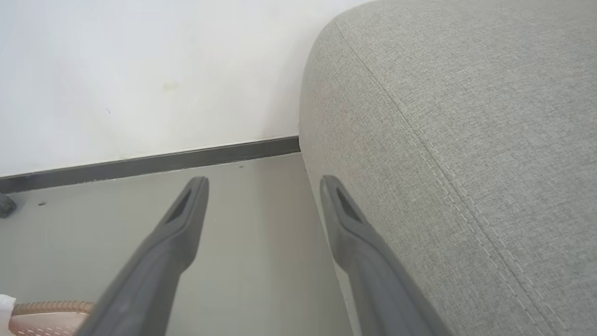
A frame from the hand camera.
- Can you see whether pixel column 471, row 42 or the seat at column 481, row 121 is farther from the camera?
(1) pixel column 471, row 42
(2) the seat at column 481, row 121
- (1)
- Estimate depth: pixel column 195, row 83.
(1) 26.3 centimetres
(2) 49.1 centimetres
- (2)
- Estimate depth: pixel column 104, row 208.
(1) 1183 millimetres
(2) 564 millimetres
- (2)
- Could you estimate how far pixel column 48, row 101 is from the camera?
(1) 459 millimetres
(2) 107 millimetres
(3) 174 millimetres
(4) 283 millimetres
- (1)
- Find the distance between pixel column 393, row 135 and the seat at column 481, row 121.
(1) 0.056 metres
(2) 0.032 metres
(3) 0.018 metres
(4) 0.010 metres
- (1)
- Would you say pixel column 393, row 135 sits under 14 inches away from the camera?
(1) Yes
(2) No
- (1)
